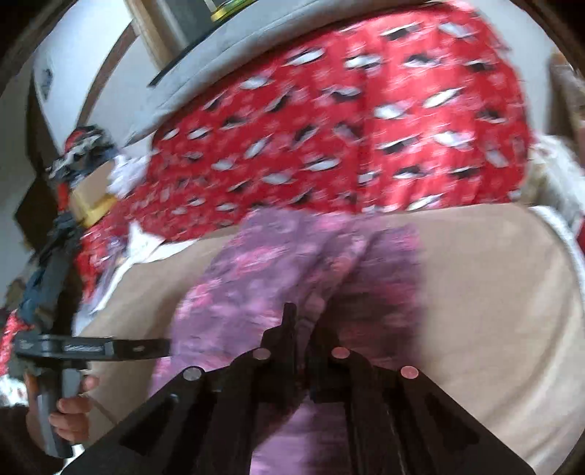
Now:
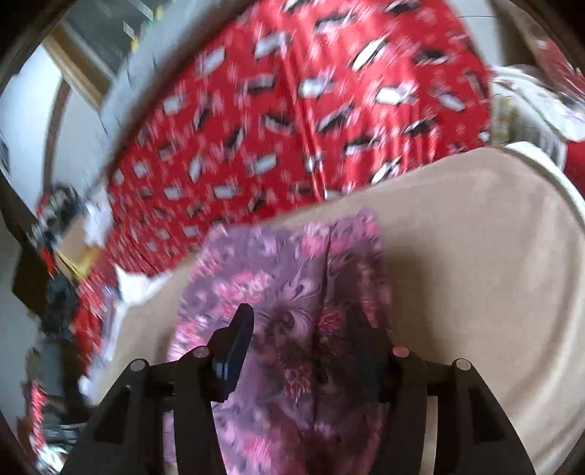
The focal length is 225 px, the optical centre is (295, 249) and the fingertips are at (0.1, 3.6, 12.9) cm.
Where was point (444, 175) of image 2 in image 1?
[477, 218]
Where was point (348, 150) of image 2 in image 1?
[402, 175]
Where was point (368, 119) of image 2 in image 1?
[425, 153]
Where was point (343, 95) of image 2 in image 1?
[411, 126]
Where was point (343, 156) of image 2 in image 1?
[394, 179]
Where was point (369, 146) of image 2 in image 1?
[421, 176]
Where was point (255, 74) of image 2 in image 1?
[342, 82]
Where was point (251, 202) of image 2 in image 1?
[296, 195]
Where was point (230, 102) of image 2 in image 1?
[311, 99]
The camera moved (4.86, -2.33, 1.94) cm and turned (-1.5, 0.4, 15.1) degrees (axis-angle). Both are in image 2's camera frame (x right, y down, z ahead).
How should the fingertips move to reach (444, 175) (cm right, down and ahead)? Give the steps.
Match in image 1: (477, 218)
Lens distortion: too large to triangulate
Depth: about 18.1 cm
Right of the camera: about 15.0 cm
Down from the camera: about -7.5 cm
From the fingertips = (right, down, depth) - fingertips = (15.0, -7.5, 18.1) - (0.1, 3.6, 12.9) = (14.9, -11.1, 5.2) cm
Is that point where the fingertips would close? no
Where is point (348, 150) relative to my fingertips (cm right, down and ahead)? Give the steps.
Match in image 1: (402, 175)
Lens distortion: too large to triangulate
Depth: about 27.2 cm
Right of the camera: about 7.0 cm
Down from the camera: about -13.1 cm
From the fingertips = (right, down, depth) - fingertips = (7.0, -13.1, 27.2) - (0.1, 3.6, 12.9) = (6.9, -16.7, 14.3) cm
Is that point where the fingertips would close? no
